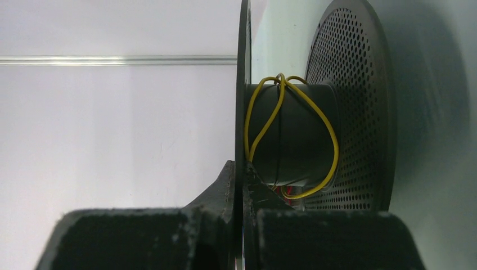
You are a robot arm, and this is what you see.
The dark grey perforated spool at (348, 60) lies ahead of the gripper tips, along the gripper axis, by 5.5 centimetres.
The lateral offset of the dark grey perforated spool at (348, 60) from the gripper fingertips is 7.0 centimetres to the right.
